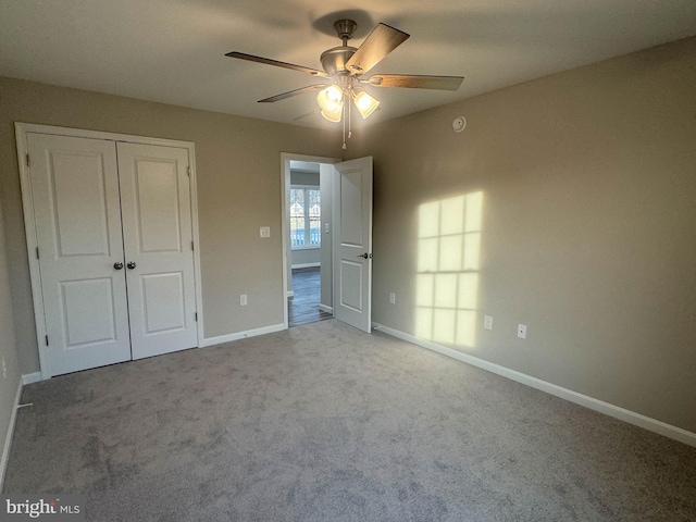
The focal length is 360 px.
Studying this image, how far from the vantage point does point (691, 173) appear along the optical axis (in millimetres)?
2068

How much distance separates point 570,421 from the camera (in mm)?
2396

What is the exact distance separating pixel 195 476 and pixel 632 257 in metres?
2.95

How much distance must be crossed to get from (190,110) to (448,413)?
3.50 metres

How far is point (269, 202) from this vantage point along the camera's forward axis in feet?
13.2

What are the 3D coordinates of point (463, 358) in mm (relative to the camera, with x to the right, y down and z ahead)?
(1101, 925, 3375)

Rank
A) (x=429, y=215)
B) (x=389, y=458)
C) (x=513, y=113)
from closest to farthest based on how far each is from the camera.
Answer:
(x=389, y=458) → (x=513, y=113) → (x=429, y=215)

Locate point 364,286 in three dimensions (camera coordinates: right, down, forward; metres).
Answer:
(0.20, 0.30, 4.11)

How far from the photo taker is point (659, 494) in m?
1.78

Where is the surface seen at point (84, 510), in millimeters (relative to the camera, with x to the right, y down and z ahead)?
(-1243, 1177, 1674)

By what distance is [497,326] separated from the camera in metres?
3.09

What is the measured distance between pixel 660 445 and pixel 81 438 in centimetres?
356

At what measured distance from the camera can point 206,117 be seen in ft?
11.6

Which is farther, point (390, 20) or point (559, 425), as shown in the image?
point (559, 425)

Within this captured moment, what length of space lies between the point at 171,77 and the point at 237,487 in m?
2.78

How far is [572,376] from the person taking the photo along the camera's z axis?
2652 mm

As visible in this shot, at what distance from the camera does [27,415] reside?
243 cm

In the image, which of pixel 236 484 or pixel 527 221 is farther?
pixel 527 221

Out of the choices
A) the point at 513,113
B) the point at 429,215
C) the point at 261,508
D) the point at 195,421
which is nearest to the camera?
the point at 261,508

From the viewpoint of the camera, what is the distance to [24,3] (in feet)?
5.67

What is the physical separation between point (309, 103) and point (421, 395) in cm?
272

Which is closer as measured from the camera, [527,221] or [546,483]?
[546,483]

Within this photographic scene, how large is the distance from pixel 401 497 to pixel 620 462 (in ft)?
4.24
